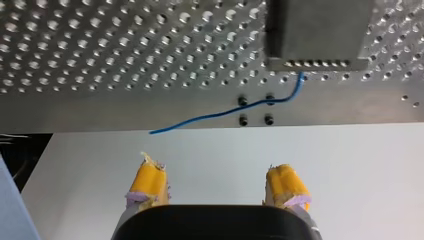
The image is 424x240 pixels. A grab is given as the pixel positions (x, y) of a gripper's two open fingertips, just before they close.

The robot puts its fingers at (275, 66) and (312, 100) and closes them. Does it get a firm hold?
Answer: Yes

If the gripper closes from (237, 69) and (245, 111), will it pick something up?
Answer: No

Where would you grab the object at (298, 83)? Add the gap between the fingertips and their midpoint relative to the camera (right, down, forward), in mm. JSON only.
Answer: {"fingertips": [[276, 85], [293, 103]], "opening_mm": 32, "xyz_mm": [75, -36, 315]}

